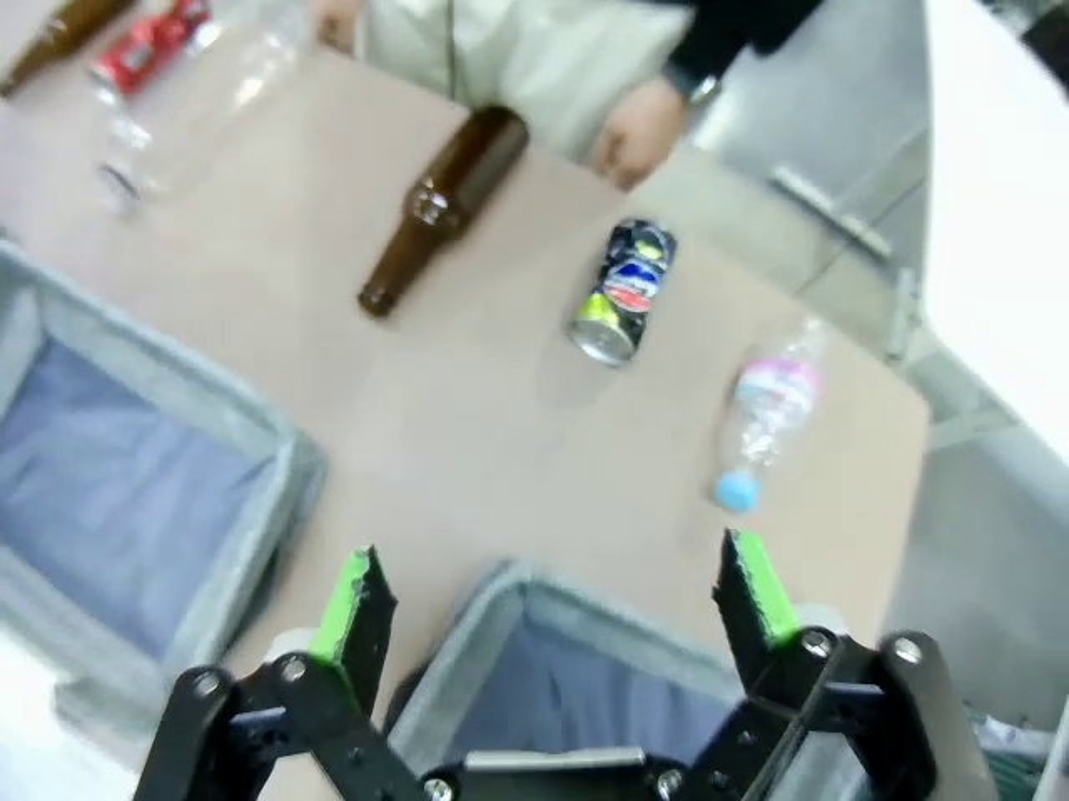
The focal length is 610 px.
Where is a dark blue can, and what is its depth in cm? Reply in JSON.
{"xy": [622, 291], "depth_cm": 42.2}
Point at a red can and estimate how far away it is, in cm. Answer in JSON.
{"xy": [146, 44], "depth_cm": 38.6}
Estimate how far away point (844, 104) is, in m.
1.400
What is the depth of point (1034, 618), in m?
1.511
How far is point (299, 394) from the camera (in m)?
0.397
